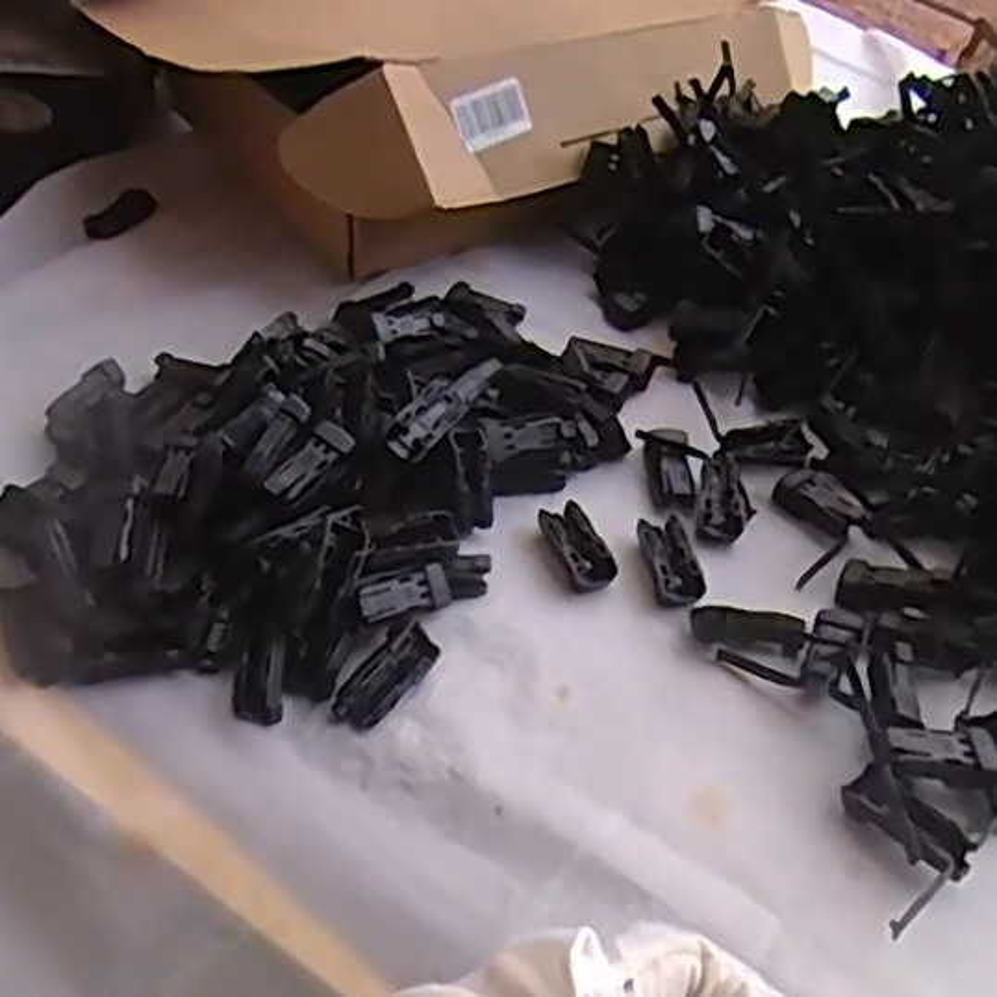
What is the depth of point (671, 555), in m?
0.480
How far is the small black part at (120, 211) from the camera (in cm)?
65.6
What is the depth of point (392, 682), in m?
0.423
